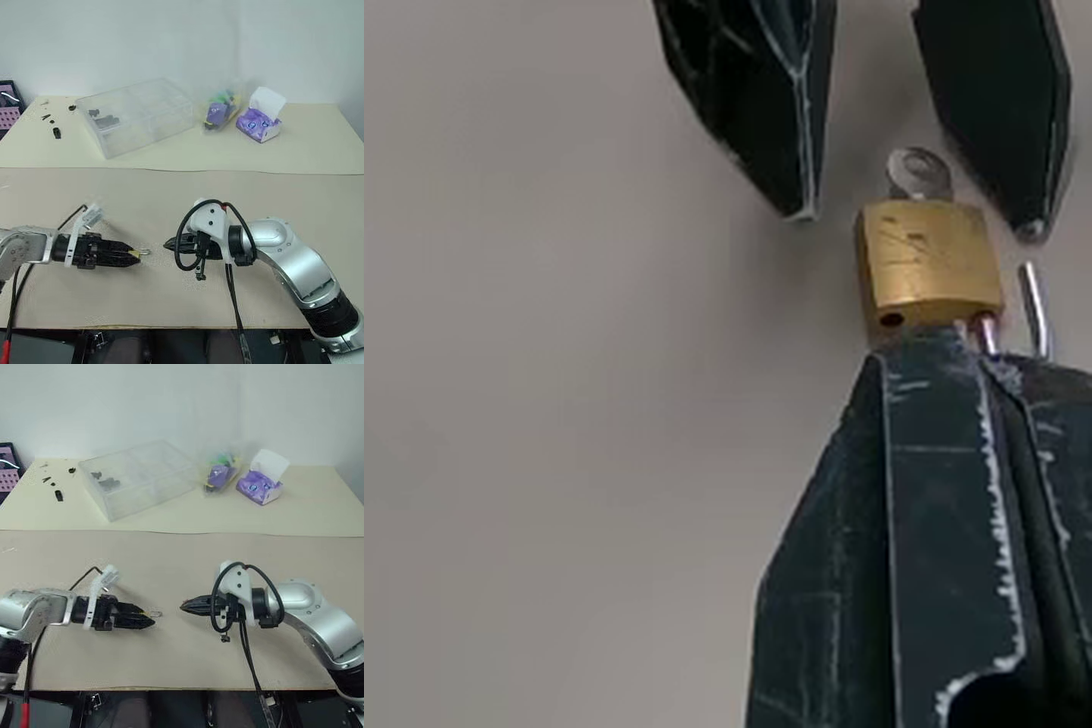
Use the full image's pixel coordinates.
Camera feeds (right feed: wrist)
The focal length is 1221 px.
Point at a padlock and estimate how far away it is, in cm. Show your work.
Location: (931, 266)
Opposite edges: (857, 250), (997, 250)
Size in the image = 997 - 857 = 140 px
True size ≈ 2.4 cm
Depth = focal length * true size / size in the image = 1221 * 2.4 / 140 = 20.9 cm
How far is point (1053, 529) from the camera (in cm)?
6.9
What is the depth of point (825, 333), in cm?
20.1
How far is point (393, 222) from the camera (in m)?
0.212
